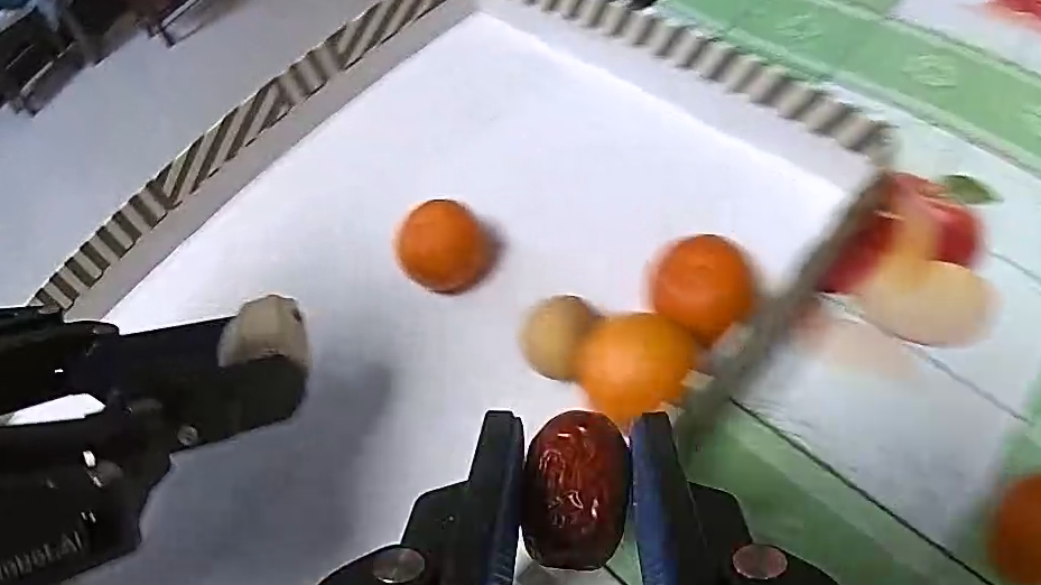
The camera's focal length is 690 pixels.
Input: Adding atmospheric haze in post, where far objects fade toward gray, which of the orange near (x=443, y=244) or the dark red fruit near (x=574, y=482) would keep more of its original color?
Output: the dark red fruit
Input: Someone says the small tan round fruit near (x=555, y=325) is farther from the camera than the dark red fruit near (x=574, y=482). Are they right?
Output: yes
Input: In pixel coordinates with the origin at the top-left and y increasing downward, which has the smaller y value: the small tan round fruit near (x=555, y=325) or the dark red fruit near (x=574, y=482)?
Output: the small tan round fruit
